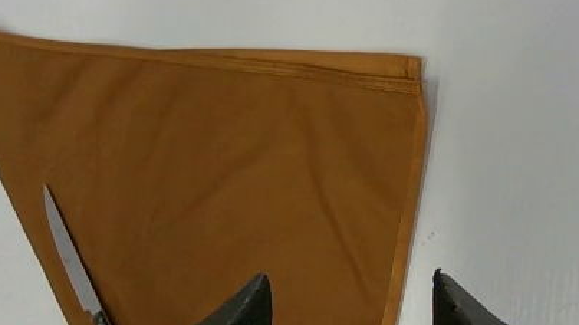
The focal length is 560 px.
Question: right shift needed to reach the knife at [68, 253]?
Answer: no

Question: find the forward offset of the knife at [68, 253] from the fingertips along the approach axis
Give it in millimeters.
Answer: 178 millimeters

